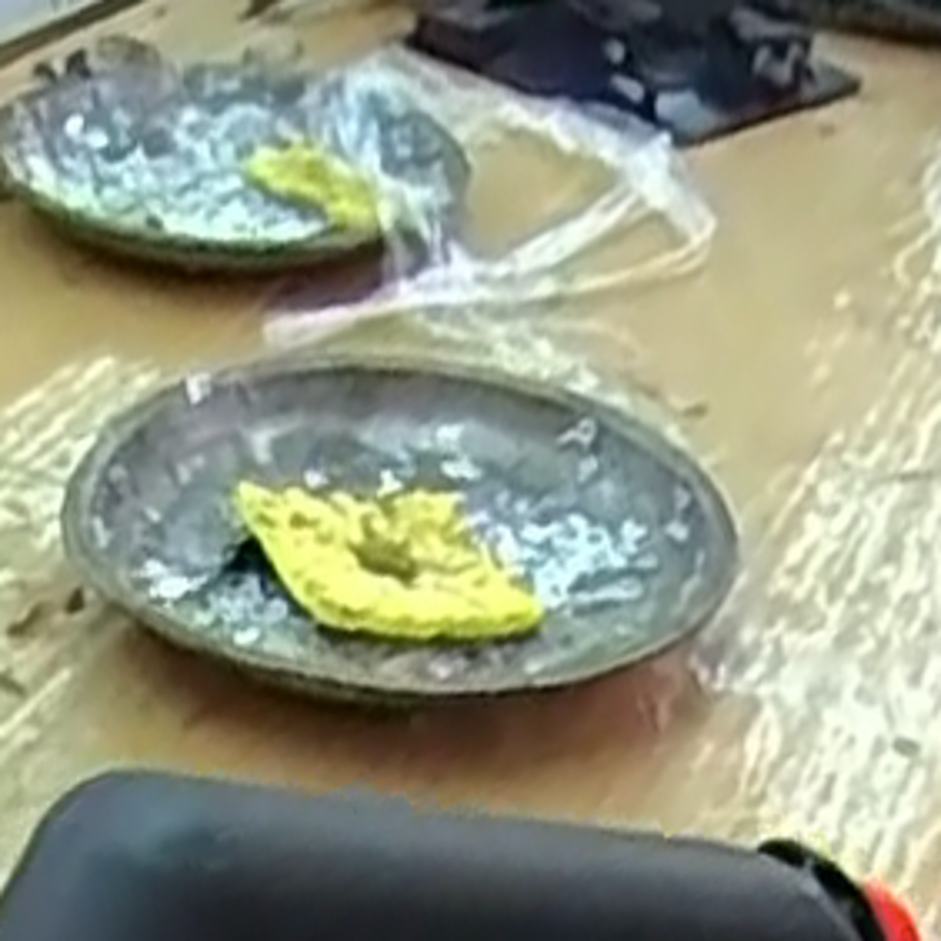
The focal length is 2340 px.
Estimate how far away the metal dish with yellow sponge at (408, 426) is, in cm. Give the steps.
Endpoints: (62, 514), (737, 547)
Physical span ~ 15.9 cm
Span in the image = sqrt((737 - 62)**2 + (547 - 514)**2) = 676 px
Depth = focal length * physical span / span in the image = 2340 * 15.9 / 676 = 55.0 cm
